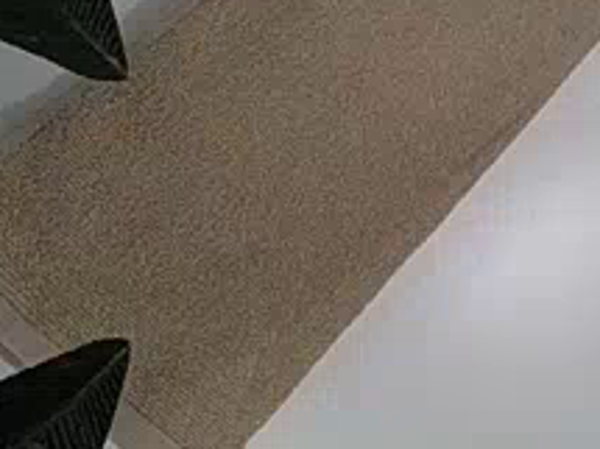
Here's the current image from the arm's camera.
Input: How far away from the viewer does the point at (272, 110) sit? Roughly is fine. Tell me briefly.
Output: It's about 29 centimetres away.
Input: How far away from the viewer does the point at (90, 85) sit? Roughly is fine. Tell me briefly.
Output: It's about 25 centimetres away.
Input: How far away from the viewer does the point at (322, 96) sit? Roughly is fine. Tell me briefly.
Output: It's about 30 centimetres away.
Input: How far away from the viewer does the point at (57, 249) sit? Roughly is fine. Tell me briefly.
Output: It's about 25 centimetres away.
Input: How far away from the viewer does the point at (57, 280) sit? Roughly is fine. Tell me briefly.
Output: It's about 25 centimetres away.
